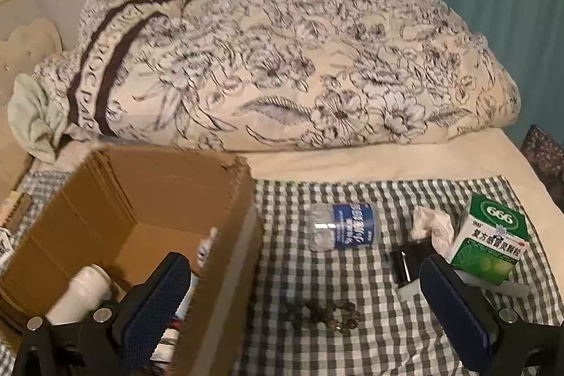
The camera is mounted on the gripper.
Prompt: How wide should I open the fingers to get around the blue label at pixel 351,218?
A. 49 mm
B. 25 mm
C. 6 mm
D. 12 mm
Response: A. 49 mm

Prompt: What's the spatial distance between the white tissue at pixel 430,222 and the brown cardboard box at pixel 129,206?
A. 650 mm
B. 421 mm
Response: B. 421 mm

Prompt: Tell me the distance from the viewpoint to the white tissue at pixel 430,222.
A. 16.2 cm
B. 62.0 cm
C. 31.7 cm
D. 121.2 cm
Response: C. 31.7 cm

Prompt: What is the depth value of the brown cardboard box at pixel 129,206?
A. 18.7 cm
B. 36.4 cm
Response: B. 36.4 cm

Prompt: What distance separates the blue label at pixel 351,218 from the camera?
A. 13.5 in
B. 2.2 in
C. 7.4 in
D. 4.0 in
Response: A. 13.5 in

